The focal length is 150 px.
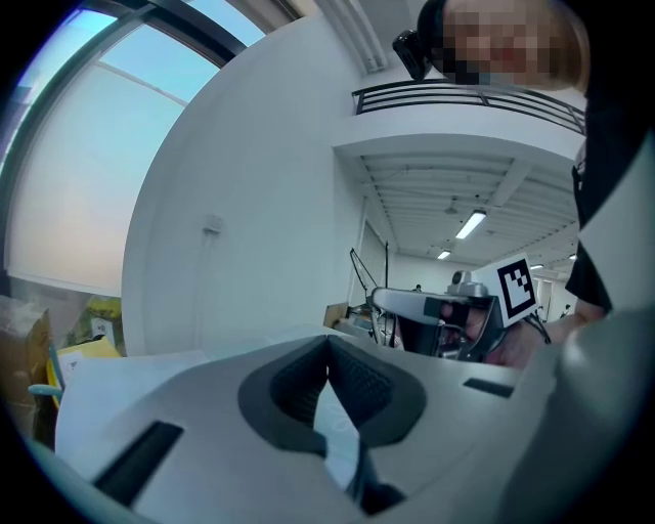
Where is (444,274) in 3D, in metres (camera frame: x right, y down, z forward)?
(3.937, 0.468, 4.451)

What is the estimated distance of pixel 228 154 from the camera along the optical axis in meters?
0.623

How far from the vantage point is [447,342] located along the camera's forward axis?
14.6 cm

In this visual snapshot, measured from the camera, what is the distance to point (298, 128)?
97.1 centimetres

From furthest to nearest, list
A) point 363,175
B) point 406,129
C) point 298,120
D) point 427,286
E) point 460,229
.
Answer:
point 427,286 > point 460,229 > point 363,175 > point 406,129 > point 298,120

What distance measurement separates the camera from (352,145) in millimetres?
1359

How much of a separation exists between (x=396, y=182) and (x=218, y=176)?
96.44 inches

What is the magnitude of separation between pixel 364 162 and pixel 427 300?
2354 mm

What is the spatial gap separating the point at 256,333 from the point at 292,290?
42.3 centimetres

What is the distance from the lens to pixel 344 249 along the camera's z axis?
197.1 centimetres

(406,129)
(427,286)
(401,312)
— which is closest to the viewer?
(401,312)

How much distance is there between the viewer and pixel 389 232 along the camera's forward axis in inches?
166.21

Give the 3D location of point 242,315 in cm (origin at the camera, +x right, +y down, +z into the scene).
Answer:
(-51.8, 33.4, 84.3)

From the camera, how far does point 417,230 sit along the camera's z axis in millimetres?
3713

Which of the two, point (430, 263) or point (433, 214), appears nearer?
point (433, 214)

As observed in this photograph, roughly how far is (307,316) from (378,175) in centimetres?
223.8

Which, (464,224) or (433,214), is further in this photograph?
(433,214)

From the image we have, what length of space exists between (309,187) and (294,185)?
0.604 ft

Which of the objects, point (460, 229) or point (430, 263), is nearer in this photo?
point (460, 229)

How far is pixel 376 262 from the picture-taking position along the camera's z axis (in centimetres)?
401.0

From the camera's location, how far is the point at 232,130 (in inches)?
23.41

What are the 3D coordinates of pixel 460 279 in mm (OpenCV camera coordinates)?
(173, 25, 165)

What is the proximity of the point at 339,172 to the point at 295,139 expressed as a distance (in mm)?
718
